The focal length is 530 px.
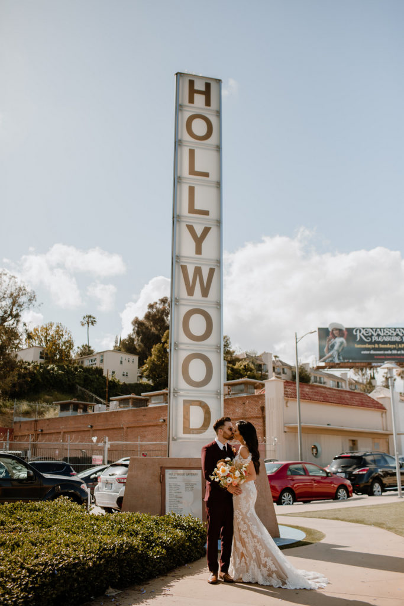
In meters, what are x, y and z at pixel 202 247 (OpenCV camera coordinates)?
(0.00, -1.13, 10.75)

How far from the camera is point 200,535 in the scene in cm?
771

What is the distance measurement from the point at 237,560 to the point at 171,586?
832mm

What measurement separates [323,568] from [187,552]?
5.92ft

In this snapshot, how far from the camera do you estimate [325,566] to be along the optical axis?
7117 millimetres

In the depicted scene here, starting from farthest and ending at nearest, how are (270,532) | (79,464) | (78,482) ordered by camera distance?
(79,464) > (78,482) > (270,532)

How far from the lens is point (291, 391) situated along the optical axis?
33.5 metres

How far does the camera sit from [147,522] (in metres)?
7.13

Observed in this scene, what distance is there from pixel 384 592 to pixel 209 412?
478 cm

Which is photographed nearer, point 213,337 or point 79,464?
point 213,337

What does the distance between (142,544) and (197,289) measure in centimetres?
529

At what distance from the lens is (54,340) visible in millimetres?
78188

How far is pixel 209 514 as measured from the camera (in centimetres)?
622

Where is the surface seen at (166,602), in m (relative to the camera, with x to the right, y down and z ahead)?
(-0.35, 2.96, 5.27)

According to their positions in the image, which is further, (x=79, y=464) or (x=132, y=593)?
(x=79, y=464)

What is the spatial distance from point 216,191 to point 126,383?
220 feet

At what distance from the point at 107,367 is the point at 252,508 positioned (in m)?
72.7

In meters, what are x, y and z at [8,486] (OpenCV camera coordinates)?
(-4.41, 4.18, 12.13)

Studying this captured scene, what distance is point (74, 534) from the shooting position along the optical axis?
6328 mm

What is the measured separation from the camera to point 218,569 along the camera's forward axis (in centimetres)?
630

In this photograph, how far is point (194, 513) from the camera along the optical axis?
8828mm

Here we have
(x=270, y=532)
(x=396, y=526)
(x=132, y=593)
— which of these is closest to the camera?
(x=132, y=593)

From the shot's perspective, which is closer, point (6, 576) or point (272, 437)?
point (6, 576)
